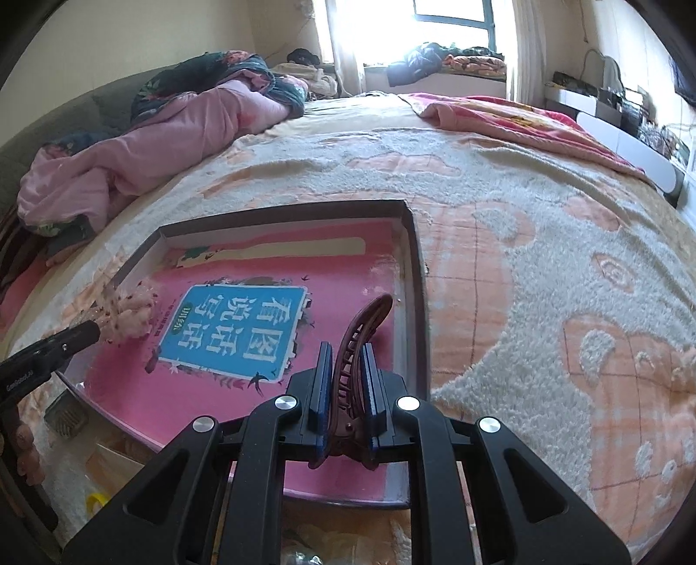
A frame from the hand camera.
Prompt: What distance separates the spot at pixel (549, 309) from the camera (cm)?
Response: 16.4

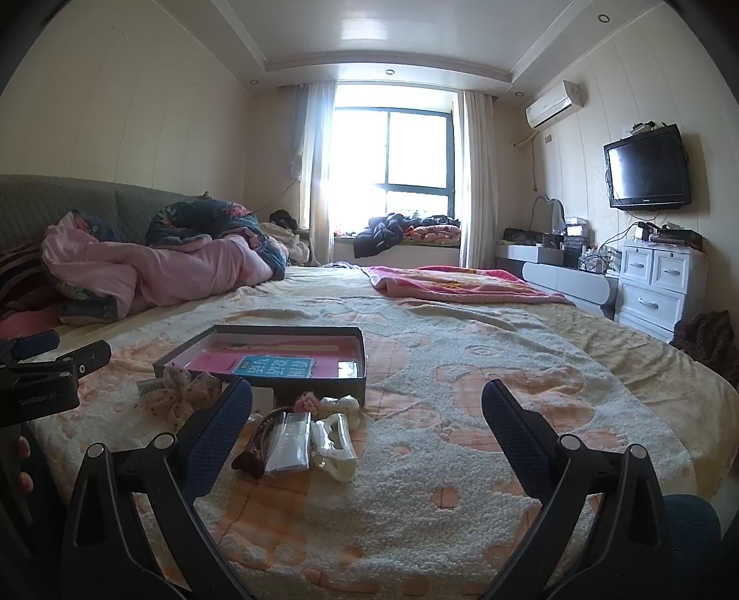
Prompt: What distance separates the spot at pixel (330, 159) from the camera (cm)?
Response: 271.2

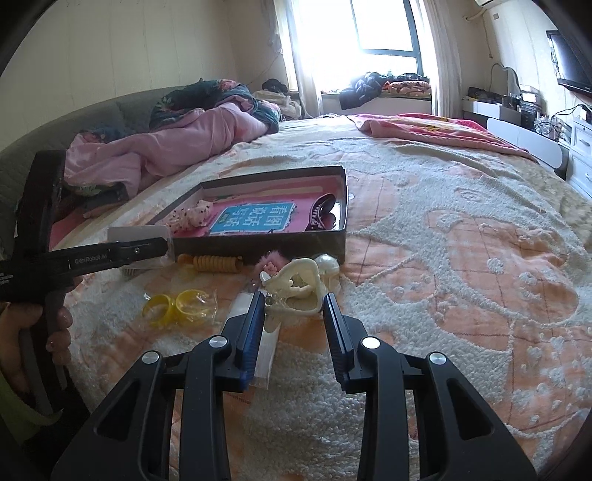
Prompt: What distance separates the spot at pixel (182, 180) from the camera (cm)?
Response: 66.6

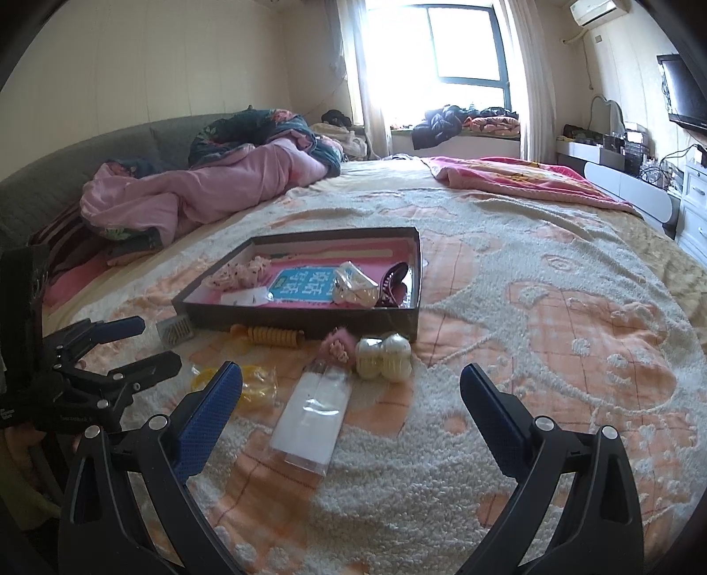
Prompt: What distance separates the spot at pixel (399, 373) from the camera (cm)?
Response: 20.0

